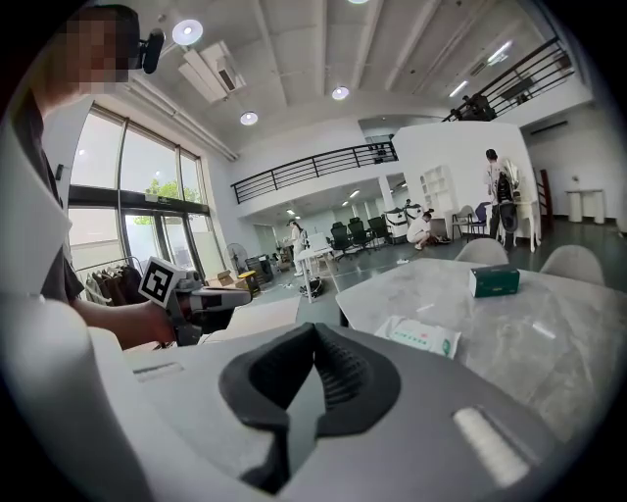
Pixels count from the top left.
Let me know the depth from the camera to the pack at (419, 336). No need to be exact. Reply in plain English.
Approximately 1 foot.
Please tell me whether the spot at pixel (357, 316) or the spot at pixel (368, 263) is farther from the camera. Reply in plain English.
My answer is the spot at pixel (368, 263).
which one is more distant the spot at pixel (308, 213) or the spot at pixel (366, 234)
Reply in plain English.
I'd go with the spot at pixel (308, 213).
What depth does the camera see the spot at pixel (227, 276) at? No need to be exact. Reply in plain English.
11 feet or so.
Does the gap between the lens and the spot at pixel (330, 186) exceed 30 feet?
No.
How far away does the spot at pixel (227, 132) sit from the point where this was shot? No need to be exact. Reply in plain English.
The depth is 13 feet.
